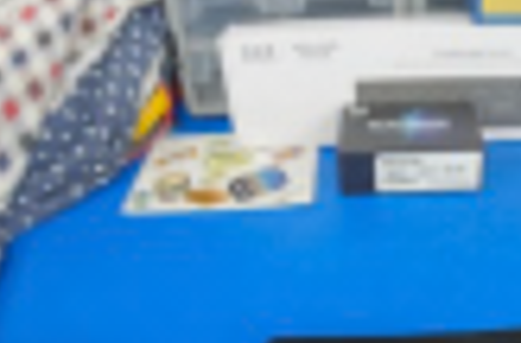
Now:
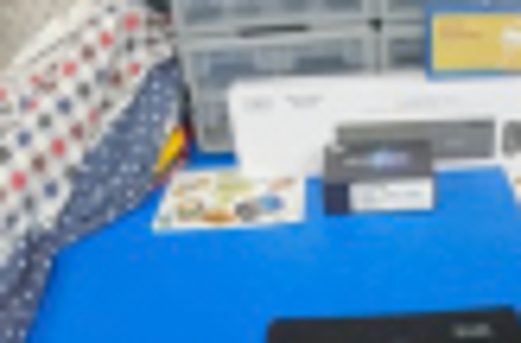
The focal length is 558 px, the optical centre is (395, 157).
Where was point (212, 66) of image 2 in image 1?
[204, 9]
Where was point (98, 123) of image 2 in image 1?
[61, 80]
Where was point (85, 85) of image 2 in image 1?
[46, 32]
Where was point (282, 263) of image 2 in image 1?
[285, 258]
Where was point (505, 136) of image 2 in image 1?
out of view
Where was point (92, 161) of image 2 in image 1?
[52, 126]
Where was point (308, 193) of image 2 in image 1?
[320, 167]
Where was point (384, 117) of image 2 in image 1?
[416, 72]
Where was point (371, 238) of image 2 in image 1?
[402, 225]
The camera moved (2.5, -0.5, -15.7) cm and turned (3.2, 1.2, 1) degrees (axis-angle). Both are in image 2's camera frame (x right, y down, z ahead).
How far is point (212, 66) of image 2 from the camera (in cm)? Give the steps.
Match in image 1: (204, 9)
Lens distortion: too large to triangulate
Depth ≈ 78.1 cm
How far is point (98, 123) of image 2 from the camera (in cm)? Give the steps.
Match in image 1: (61, 80)
Lens distortion: too large to triangulate
Depth ≈ 69.1 cm
